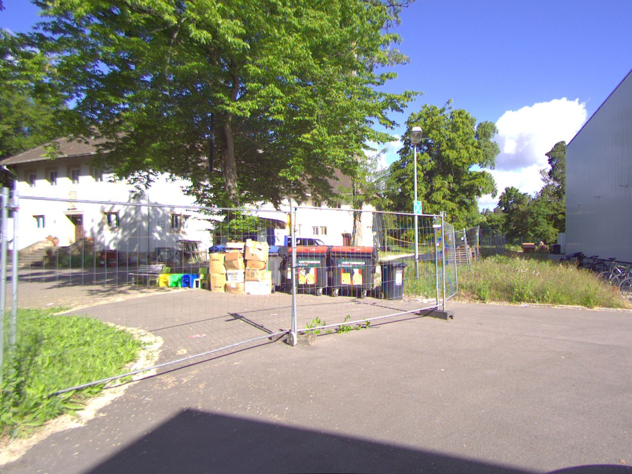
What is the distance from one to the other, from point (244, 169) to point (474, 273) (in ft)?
32.0

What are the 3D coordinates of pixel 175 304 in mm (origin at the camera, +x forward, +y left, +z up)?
(9762, 3478, -1604)

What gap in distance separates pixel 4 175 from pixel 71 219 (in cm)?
1438

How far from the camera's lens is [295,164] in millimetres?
12256

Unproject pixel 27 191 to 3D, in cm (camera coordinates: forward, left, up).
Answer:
(3159, 2263, 345)

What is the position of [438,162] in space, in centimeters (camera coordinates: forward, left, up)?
(4988, -1588, 935)

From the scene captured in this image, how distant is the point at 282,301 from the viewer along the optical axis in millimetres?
9854

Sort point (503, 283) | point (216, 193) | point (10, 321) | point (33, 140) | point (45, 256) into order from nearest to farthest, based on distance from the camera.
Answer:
point (10, 321) → point (503, 283) → point (216, 193) → point (45, 256) → point (33, 140)

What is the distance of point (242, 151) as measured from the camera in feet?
49.5

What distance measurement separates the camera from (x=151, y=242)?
28.1 meters

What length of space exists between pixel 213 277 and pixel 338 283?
4055mm

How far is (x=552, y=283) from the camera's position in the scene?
9975mm

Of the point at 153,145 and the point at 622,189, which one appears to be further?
the point at 622,189

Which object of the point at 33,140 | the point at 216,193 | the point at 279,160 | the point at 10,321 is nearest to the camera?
the point at 10,321

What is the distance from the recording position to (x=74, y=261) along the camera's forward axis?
2561cm

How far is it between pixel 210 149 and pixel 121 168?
4.32 metres

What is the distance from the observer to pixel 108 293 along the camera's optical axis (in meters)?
12.4

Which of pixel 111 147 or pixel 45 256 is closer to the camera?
pixel 111 147

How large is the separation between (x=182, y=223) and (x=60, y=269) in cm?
1014

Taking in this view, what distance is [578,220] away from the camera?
43701 mm

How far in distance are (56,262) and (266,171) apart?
17354 millimetres

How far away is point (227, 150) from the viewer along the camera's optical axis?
13581mm

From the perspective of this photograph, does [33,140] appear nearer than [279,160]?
No
